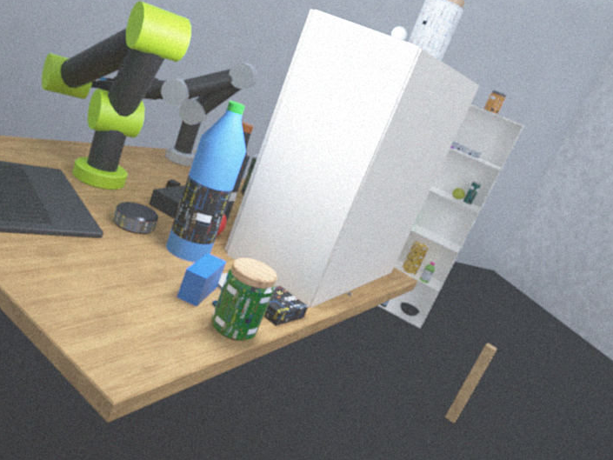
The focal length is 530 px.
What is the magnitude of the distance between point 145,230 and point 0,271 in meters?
0.32

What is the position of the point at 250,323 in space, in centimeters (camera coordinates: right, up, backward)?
(-8.6, -14.6, -82.8)

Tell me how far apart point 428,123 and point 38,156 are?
889 mm

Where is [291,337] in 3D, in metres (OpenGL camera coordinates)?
(-0.026, -0.190, -0.942)

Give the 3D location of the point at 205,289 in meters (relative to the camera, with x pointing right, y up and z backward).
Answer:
(-0.170, -0.100, -0.896)

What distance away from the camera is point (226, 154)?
38.01 inches

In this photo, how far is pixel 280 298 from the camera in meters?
0.97

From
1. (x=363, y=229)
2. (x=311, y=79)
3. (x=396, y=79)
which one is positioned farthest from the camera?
(x=363, y=229)

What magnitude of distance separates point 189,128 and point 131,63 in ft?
1.68

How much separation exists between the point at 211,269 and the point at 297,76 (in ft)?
1.30

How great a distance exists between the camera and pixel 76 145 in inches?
55.62

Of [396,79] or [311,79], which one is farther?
[311,79]

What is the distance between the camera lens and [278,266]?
106.6cm

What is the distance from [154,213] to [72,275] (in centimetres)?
28.5

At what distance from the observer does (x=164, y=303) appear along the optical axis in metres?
0.86

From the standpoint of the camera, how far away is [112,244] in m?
0.98

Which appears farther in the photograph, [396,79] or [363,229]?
[363,229]

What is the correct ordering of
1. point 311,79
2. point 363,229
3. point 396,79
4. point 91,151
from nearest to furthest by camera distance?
point 396,79, point 311,79, point 363,229, point 91,151

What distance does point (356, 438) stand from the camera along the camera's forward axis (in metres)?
2.07

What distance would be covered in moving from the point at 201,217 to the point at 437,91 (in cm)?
52.2

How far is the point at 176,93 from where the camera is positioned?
148.0cm

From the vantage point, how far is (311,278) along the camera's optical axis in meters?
1.03
